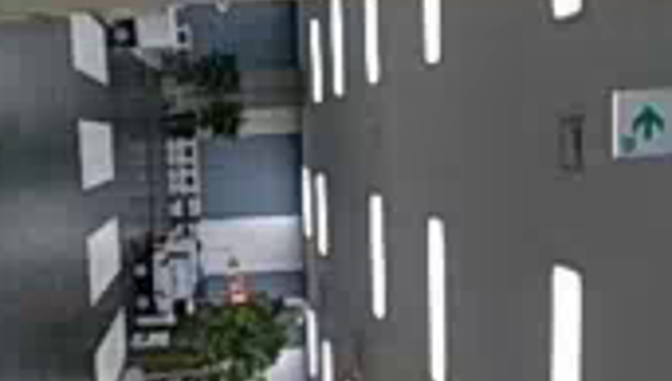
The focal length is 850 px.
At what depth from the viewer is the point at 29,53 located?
4.84m

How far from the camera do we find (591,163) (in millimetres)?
4031

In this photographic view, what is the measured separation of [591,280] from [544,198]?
64.8cm

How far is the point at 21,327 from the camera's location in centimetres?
424.2

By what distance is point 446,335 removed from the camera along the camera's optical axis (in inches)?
257.26

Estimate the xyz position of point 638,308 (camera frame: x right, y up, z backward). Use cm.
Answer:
(116.5, -47.6, -363.2)

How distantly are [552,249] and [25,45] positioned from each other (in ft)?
10.09

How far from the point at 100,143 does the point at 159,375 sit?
8.884ft

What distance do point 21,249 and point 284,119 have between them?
6589 millimetres

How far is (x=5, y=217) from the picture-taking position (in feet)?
13.44

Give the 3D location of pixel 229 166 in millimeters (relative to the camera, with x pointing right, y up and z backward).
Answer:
(-1354, 294, -10723)

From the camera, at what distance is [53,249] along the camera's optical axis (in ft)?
16.85

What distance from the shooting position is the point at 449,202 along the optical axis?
6.38m

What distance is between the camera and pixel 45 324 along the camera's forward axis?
481.7 cm

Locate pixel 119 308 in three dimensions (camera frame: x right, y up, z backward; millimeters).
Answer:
(-2123, -1158, -8126)

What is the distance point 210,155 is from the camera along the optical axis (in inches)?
421.06
